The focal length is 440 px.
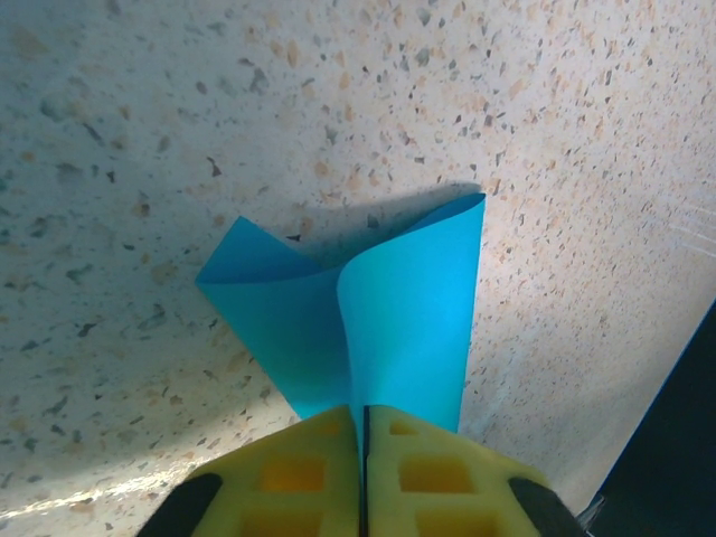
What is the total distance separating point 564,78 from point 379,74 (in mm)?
68

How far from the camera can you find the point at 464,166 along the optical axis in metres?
0.109

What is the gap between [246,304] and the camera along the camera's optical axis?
8.0 cm

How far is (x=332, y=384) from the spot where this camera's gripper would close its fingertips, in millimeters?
12

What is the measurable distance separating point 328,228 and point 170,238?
0.032m

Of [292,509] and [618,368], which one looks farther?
[618,368]

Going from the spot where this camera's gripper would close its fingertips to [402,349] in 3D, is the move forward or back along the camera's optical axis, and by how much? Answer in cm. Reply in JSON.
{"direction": "forward", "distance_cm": 2.1}

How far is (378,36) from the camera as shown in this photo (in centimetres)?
7.9

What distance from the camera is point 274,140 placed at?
74mm

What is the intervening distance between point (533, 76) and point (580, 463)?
1.283 ft

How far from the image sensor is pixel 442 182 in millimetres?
107

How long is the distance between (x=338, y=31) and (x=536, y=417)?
0.233 m

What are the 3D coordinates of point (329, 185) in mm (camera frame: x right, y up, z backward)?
(-6, 16, -86)

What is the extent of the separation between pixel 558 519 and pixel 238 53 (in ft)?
0.253

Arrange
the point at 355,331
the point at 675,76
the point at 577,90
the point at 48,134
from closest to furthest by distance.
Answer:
the point at 48,134
the point at 355,331
the point at 577,90
the point at 675,76

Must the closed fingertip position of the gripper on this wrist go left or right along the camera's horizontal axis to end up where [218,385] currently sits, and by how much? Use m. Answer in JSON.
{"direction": "left", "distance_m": 0.030}

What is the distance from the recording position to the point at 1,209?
0.055 m

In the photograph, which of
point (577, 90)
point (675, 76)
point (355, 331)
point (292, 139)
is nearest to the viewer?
point (292, 139)

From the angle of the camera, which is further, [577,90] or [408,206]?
[577,90]

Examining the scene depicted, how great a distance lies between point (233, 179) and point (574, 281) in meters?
0.167

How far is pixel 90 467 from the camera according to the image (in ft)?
0.256

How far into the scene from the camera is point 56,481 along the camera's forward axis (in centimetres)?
7.5

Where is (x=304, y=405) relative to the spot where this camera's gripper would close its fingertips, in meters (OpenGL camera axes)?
(-0.014, 0.002, -0.008)

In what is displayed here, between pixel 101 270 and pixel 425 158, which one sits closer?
pixel 101 270

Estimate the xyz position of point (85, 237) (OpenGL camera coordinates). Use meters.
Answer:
(-0.039, 0.004, -0.062)

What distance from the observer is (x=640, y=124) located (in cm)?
16.6

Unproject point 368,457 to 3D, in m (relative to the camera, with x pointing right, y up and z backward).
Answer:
(0.002, -0.030, -0.068)
